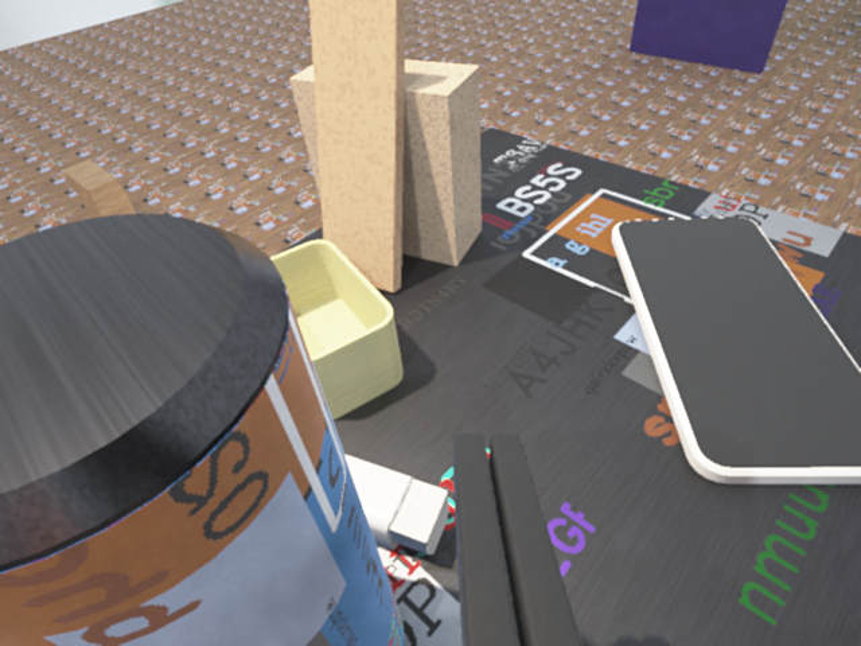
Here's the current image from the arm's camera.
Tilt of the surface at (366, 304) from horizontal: 90°
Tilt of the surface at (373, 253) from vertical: 16°
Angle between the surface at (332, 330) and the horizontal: 0°
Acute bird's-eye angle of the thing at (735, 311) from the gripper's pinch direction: 88°
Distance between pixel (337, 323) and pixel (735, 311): 7.0 inches
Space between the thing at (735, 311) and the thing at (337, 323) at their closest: 4.1 inches
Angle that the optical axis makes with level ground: 44°
